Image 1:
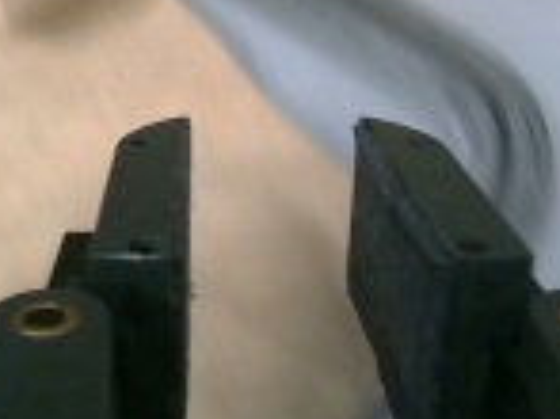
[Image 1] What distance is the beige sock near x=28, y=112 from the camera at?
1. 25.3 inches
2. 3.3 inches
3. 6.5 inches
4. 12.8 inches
3
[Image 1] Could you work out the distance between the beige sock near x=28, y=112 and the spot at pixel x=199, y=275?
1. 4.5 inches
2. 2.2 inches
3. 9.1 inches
2
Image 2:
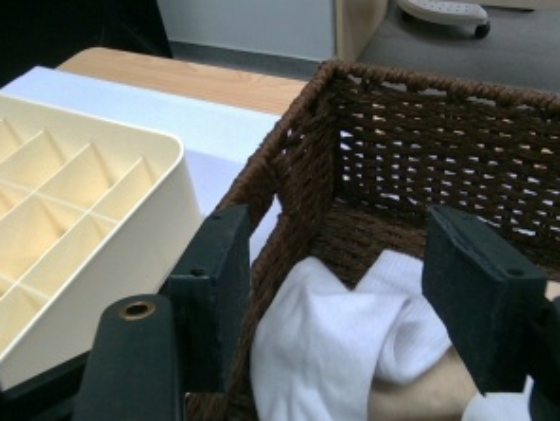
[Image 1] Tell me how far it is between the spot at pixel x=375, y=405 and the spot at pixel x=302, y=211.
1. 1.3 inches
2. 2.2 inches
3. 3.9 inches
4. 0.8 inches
1
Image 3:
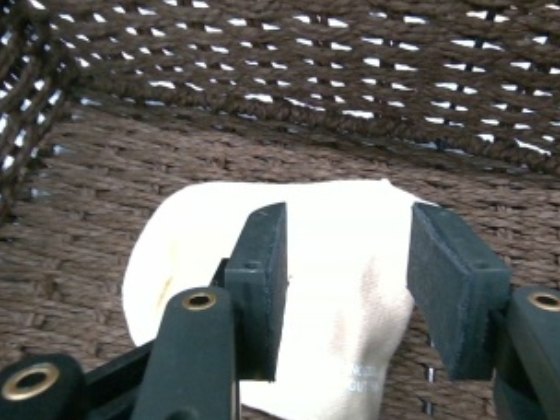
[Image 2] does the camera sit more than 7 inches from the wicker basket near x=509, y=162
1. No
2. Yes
2
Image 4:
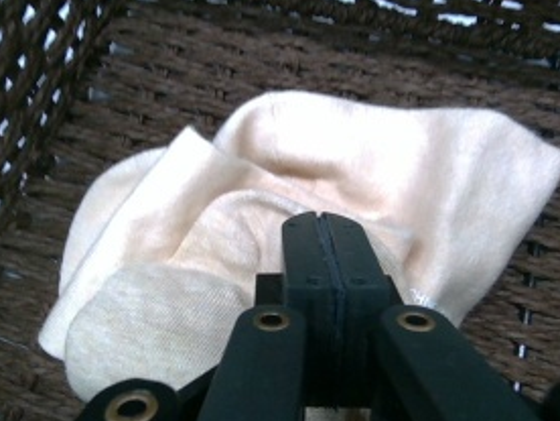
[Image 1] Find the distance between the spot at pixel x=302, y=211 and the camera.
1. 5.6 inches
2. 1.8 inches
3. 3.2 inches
1
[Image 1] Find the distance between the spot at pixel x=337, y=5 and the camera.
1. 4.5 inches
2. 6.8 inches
2
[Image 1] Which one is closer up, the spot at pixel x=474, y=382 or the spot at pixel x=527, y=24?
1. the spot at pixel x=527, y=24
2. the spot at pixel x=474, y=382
2
